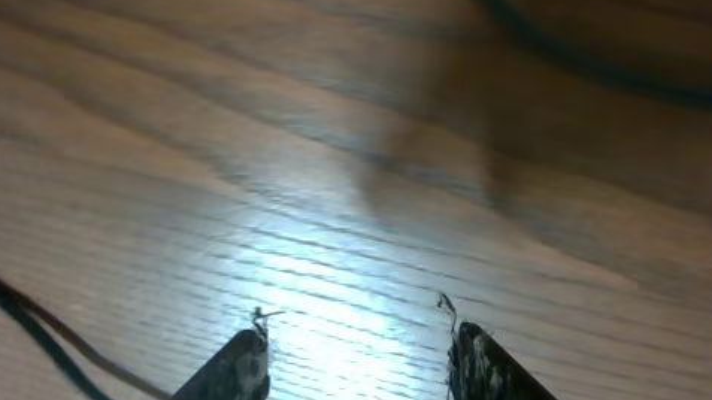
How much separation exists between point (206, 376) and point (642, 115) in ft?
0.360

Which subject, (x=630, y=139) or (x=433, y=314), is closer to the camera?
(x=630, y=139)

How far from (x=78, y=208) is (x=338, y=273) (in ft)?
0.279

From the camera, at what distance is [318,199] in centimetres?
13.4

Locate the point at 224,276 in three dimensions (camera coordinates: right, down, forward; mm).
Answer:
(-40, 23, 146)

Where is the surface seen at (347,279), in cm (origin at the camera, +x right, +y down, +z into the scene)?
(-0.3, 2.3, 13.9)

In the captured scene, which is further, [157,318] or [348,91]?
[157,318]

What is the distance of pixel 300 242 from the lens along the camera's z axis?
0.456ft

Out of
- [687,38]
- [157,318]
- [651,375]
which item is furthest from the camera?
[157,318]

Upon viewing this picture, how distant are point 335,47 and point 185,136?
50 mm

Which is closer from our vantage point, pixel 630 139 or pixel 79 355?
pixel 630 139

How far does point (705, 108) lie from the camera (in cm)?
11.2

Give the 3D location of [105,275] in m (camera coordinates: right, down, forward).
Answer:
(-0.081, 0.024, 0.155)

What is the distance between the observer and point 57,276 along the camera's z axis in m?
0.158

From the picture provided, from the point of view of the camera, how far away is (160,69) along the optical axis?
5.25 inches

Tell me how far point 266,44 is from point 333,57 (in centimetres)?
1.8

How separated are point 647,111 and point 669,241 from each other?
0.033 m

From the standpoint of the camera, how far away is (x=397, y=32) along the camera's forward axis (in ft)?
0.393

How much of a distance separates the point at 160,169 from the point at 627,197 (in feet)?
0.416

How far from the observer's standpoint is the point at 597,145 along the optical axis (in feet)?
0.388

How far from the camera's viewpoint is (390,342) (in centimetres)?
14.2

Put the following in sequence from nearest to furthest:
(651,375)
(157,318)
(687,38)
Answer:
(687,38) < (651,375) < (157,318)

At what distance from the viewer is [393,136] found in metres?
0.127
